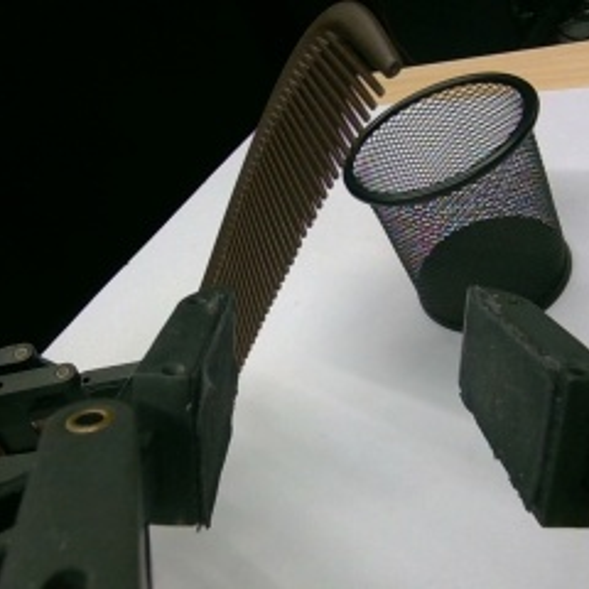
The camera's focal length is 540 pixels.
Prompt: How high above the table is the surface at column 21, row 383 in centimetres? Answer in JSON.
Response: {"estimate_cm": 13.1}

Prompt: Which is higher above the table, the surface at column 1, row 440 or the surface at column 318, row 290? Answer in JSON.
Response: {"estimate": "surface at column 1, row 440"}

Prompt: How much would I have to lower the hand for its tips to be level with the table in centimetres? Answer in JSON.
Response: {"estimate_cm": 14.8}

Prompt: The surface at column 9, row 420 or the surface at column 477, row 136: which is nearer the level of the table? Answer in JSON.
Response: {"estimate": "surface at column 477, row 136"}

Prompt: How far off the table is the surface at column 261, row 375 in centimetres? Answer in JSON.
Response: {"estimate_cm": 0.0}

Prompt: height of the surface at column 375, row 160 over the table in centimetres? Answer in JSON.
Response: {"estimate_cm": 8.6}

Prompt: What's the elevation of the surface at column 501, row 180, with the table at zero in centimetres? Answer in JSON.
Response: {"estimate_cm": 8.4}

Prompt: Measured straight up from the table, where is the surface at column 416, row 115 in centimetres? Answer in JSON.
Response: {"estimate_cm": 8.8}

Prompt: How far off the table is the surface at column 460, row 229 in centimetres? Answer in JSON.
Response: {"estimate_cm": 7.1}

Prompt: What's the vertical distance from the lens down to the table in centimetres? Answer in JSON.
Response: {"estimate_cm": 22.4}

